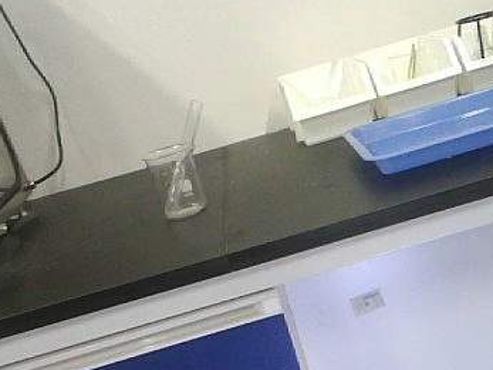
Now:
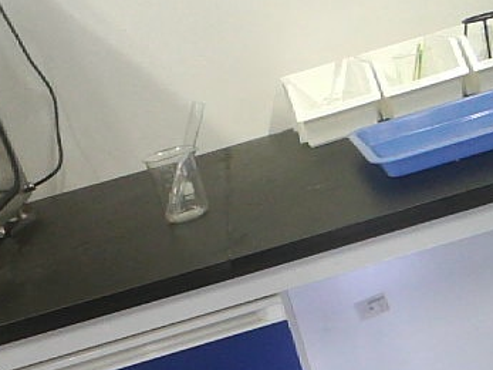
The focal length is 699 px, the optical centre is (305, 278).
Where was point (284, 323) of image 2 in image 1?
[281, 317]
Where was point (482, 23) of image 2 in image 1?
[475, 23]
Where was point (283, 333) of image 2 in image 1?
[279, 327]
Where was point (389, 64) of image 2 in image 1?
[385, 64]
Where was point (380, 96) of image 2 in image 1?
[374, 95]
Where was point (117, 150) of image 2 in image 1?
[116, 148]
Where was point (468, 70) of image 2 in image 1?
[461, 70]
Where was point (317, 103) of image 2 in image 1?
[313, 102]
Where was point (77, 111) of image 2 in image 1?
[77, 111]
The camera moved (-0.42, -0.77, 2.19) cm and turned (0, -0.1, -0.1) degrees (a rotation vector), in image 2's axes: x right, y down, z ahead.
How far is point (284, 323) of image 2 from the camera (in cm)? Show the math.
Match in image 1: (281, 317)
Lens distortion: small
With the camera's turn undone = (281, 317) rotated by (0, 0.1, 0.1) degrees = (282, 317)
Parallax in y = 317 - 323 = -6 px, too small to triangulate
Depth ≈ 87.3 cm
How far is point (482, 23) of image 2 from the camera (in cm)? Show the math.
Match in image 1: (475, 23)
Lens distortion: small
With the camera's turn undone = (475, 23) rotated by (0, 0.1, 0.1) degrees = (477, 23)
Parallax in x = 477 - 482 = -5 px, too small to triangulate
Depth ≈ 127.2 cm
